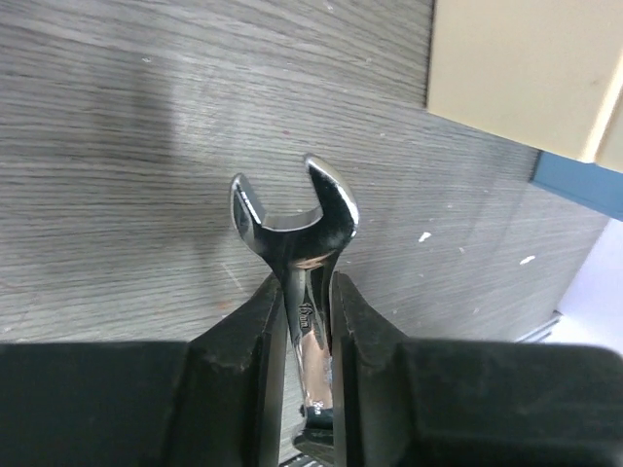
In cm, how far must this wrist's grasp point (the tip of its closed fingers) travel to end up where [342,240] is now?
4.5

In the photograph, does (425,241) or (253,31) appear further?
(425,241)

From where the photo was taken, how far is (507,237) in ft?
1.168

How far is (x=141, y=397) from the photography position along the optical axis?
3.2cm

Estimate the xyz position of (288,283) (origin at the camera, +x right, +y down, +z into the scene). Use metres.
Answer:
(-0.007, 0.015, 0.117)

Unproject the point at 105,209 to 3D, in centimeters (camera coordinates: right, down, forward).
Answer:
(-6.7, -0.8, 12.4)

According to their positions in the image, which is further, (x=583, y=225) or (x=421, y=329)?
(x=583, y=225)

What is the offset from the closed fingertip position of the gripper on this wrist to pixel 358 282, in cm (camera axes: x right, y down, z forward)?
(3.1, 1.3, 8.7)

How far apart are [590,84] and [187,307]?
17.6 centimetres

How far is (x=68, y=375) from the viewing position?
0.107 ft

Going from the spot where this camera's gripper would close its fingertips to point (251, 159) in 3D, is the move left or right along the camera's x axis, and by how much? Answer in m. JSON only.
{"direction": "left", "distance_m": 0.021}

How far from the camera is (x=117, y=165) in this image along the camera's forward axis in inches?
4.73

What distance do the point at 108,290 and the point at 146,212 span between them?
3.3 centimetres

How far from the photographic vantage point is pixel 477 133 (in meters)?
0.240

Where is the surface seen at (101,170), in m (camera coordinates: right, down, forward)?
(-0.065, -0.020, 0.118)

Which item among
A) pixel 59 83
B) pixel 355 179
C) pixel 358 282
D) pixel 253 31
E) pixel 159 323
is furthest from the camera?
pixel 358 282

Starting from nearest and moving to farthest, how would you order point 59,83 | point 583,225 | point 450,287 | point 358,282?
point 59,83 < point 358,282 < point 450,287 < point 583,225

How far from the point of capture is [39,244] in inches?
4.59

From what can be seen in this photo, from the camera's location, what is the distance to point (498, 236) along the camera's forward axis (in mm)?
341

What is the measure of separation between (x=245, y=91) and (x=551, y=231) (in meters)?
0.422

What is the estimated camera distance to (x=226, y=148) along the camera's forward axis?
140 millimetres

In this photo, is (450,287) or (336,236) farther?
(450,287)

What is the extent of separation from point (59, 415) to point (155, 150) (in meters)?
0.108

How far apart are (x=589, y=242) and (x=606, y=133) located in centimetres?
55.5

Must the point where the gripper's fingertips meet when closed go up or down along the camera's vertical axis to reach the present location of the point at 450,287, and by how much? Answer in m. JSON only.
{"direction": "down", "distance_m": 0.028}

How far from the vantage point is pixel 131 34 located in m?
0.106

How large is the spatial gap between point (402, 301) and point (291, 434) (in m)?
0.126
